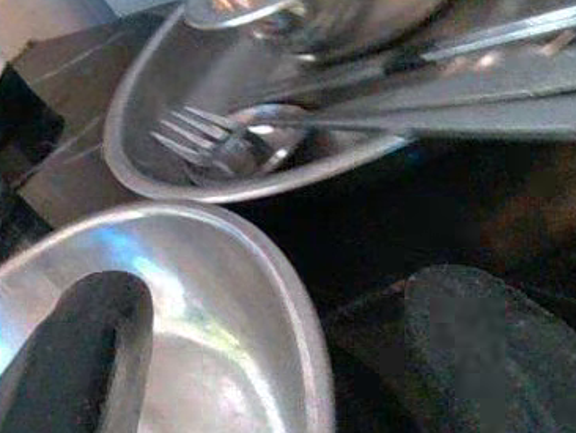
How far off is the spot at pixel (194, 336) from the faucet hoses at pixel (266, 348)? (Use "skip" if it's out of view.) skip
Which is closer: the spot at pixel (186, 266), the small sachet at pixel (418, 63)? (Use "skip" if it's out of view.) skip
